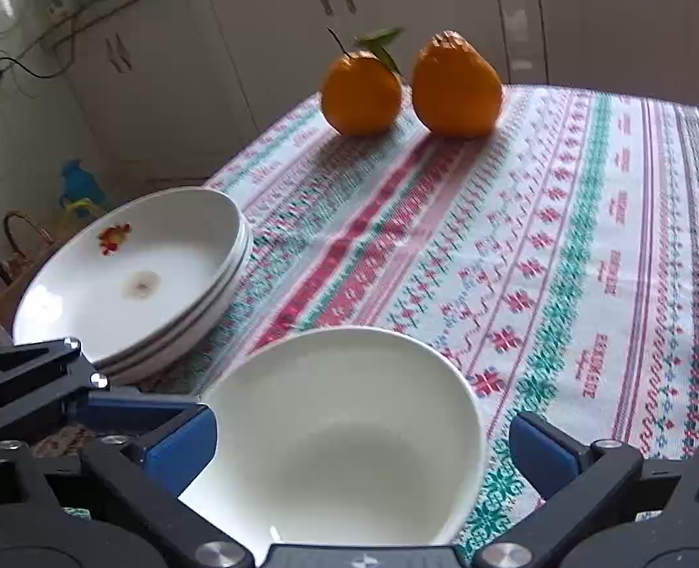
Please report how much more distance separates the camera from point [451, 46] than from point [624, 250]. 9.9 cm
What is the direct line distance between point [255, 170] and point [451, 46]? 21.5 cm
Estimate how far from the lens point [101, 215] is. 124.3 cm
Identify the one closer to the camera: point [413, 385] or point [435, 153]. Point [413, 385]
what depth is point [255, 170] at 45.6 cm
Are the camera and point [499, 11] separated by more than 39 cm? Yes
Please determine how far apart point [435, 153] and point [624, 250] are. 19.0 cm
